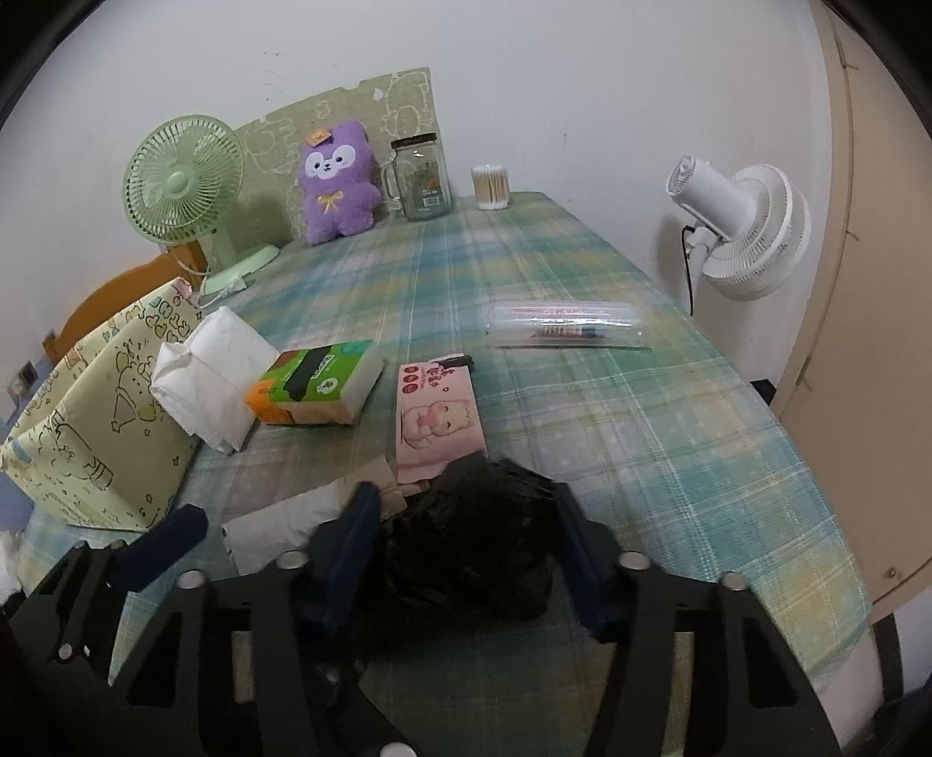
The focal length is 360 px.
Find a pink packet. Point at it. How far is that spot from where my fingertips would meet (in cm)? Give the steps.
Where the fingertips would meet: at (466, 499), depth ≈ 12.9 cm
Pink packet: at (437, 420), depth ≈ 16.8 cm
Ahead = object depth − fingertip depth = 16.8 − 12.9 = 3.9 cm
Right of the fingertips ≈ -1.3 cm
Down from the fingertips ≈ -2.7 cm
Distance = √(ahead² + right² + down²) = √(3.9² + (-1.3)² + (-2.7)²) = 4.9 cm
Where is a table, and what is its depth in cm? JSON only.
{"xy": [670, 443], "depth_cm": 14.6}
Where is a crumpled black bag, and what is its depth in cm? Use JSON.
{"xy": [472, 542], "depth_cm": 9.2}
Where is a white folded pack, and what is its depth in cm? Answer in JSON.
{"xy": [210, 379], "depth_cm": 17.4}
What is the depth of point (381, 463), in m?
0.15
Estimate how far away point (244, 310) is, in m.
0.37
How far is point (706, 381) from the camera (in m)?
0.17
